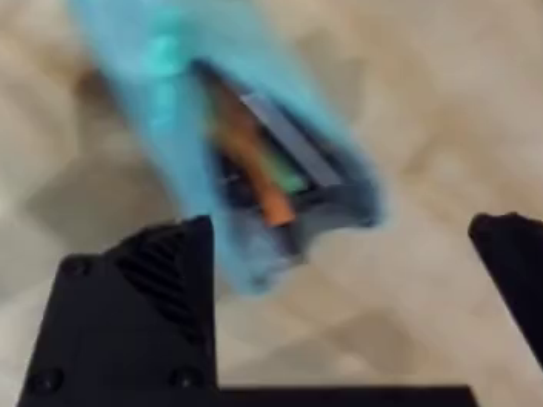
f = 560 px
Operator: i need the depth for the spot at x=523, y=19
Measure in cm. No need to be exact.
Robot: 42 cm
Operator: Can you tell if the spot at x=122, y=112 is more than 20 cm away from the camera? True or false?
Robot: true
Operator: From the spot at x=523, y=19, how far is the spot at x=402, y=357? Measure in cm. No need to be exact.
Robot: 30 cm
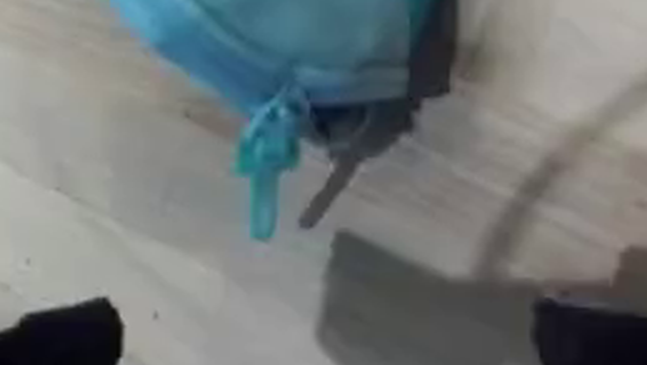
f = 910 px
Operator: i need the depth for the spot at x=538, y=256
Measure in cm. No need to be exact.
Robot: 27 cm
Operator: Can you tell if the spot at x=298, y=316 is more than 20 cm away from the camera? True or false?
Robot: true
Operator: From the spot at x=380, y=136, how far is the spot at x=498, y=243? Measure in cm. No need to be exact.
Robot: 5 cm
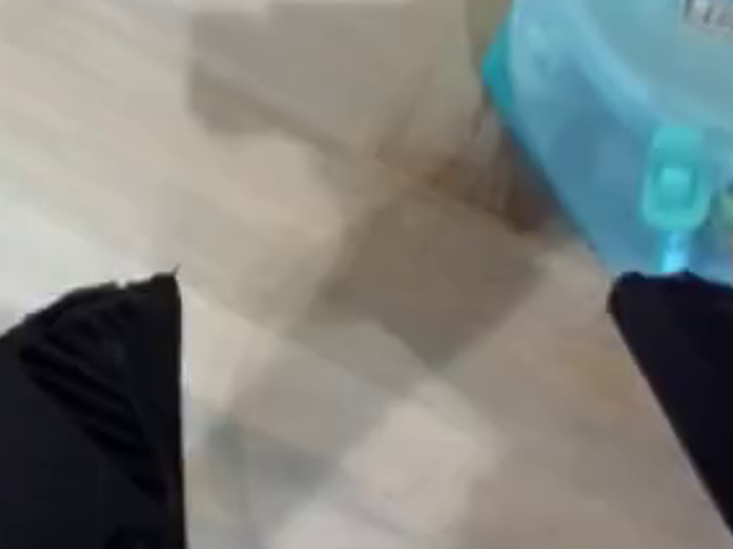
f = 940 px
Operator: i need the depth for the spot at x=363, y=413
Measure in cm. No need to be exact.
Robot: 43 cm
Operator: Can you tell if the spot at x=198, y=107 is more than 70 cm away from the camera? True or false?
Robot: false
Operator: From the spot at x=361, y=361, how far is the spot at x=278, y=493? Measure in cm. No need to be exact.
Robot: 8 cm
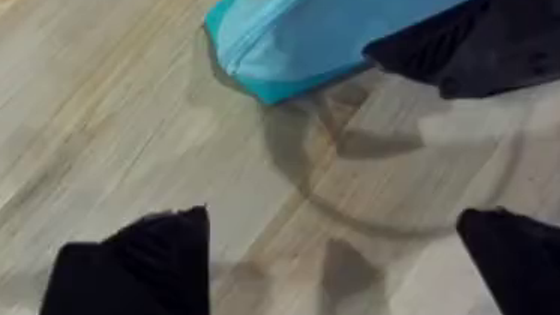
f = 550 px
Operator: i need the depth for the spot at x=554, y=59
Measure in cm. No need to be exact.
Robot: 22 cm
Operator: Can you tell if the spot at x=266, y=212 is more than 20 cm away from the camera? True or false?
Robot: true
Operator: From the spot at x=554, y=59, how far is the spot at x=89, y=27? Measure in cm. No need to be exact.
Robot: 28 cm
